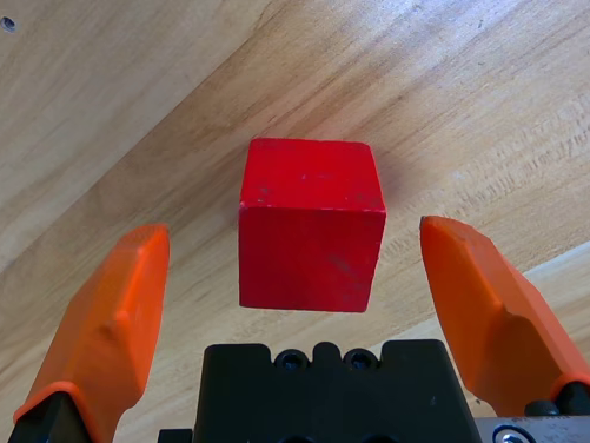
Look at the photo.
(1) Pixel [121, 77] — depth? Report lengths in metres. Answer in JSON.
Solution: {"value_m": 0.143}
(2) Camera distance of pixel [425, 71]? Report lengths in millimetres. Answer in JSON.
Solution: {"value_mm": 143}
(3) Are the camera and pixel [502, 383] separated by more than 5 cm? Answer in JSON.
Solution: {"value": true}
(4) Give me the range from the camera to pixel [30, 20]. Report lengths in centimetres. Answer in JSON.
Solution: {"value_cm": 13.2}
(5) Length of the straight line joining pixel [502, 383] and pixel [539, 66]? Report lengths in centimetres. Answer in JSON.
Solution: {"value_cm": 9.4}
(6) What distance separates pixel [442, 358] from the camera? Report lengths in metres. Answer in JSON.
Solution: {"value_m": 0.074}
